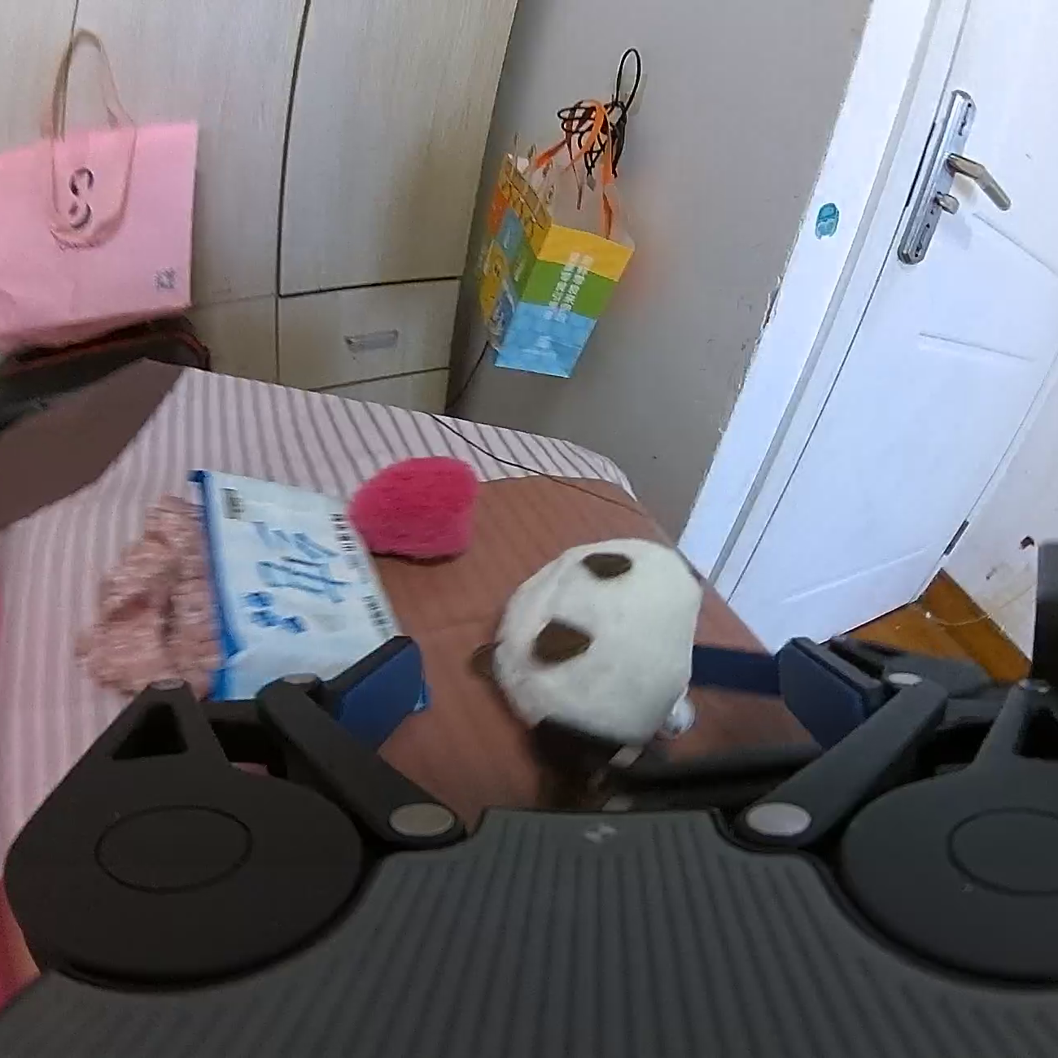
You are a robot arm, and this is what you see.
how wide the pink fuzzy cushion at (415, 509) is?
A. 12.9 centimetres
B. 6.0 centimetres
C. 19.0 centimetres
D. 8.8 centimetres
B. 6.0 centimetres

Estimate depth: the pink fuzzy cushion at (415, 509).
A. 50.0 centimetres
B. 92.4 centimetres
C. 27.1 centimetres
C. 27.1 centimetres

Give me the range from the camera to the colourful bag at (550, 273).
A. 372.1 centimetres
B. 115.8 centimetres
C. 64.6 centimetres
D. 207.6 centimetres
C. 64.6 centimetres

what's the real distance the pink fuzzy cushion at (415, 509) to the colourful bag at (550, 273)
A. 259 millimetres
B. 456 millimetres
B. 456 millimetres

